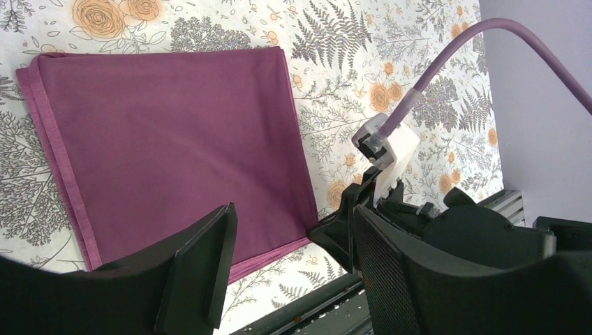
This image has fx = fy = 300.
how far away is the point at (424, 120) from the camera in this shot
52.7 cm, roughly.

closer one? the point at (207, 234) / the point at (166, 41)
The nearer one is the point at (207, 234).

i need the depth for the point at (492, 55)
It's 67.4 cm away.

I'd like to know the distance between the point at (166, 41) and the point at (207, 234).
Around 26.4 cm.

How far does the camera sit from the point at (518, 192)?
Approximately 72.5 cm.

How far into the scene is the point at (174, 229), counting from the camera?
That's 29.7 cm.

